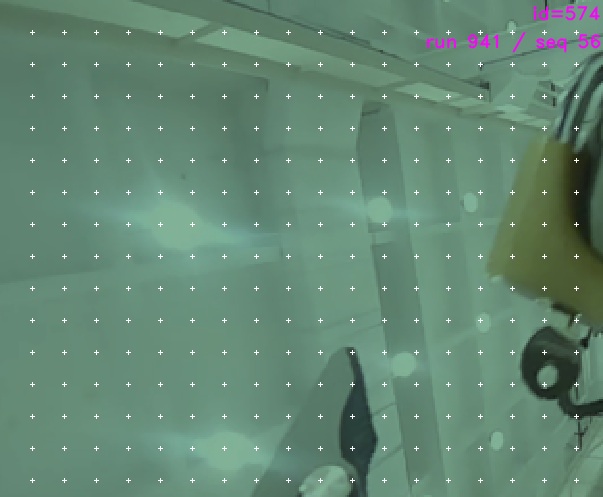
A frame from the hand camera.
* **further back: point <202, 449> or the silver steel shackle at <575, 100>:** point <202, 449>
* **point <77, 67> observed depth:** 3.22 m
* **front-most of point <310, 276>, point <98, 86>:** point <98, 86>
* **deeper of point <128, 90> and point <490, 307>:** point <490, 307>
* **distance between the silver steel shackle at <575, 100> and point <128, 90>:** 3.47 m
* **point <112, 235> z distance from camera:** 3.21 m
